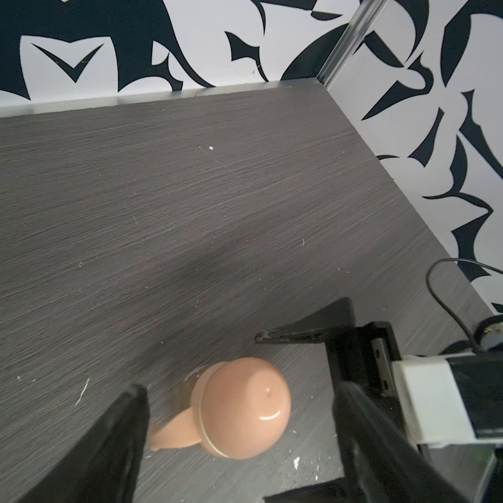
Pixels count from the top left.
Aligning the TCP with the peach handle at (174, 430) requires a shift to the left.
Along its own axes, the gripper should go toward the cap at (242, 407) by 0.00 m right and 0.09 m down.
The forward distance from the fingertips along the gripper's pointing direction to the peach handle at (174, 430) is 0.07 m.
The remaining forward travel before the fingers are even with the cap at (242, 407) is 0.06 m.
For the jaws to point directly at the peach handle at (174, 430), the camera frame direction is down.
